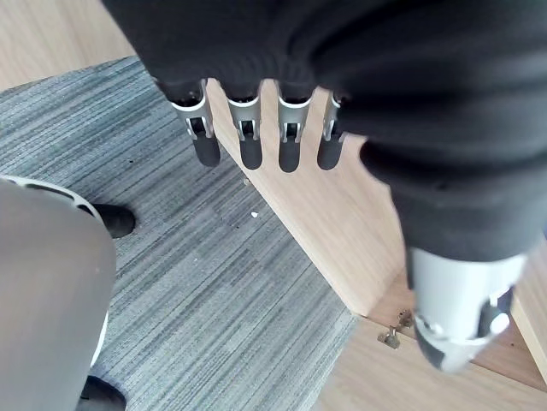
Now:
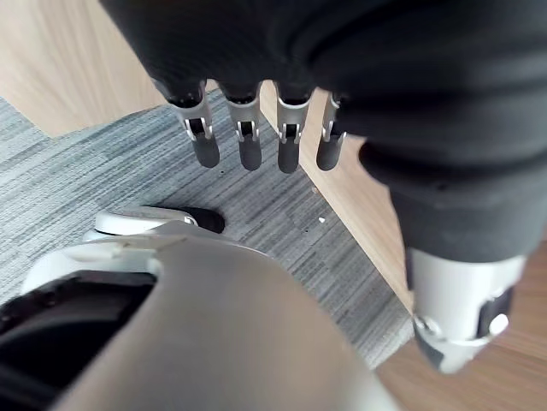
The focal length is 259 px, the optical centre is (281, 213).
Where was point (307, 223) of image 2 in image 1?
[238, 219]
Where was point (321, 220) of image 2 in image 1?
[254, 215]
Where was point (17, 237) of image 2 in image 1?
out of view
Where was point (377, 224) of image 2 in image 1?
[312, 219]
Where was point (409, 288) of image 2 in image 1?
on the gripper
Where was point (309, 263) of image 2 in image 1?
[241, 261]
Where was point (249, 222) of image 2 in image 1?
[167, 219]
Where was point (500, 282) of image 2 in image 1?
on the gripper
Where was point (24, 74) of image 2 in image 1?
out of view
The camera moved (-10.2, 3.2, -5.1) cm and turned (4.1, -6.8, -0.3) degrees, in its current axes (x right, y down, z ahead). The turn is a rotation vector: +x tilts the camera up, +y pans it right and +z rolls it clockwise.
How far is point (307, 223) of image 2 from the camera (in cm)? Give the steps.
In image 1: (238, 219)
Lens distortion: small
Without the rotation = (238, 219) rotated by (-4.1, 6.8, 0.3) degrees = (269, 237)
Parallax in x = 269 - 307 = -38 px
Pixels from centre = 269 - 281 = -12 px
Depth = (focal length · move right - pixels from centre · move ahead) / parallax = (259 · (-10.2) - (-12) · (-5.1)) / (-38) = (-2641.8 - 61.2) / (-38) = -2703 / (-38) = 71.1 cm
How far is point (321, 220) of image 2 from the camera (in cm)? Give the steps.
In image 1: (254, 215)
Lens distortion: small
Without the rotation = (254, 215) rotated by (-4.1, 6.8, 0.3) degrees = (285, 233)
Parallax in x = 285 - 321 = -36 px
Pixels from centre = 285 - 281 = 4 px
Depth = (focal length · move right - pixels from centre · move ahead) / parallax = (259 · (-10.2) - 4 · (-5.1)) / (-36) = (-2641.8 - (-20.4)) / (-36) = -2621.4 / (-36) = 72.8 cm
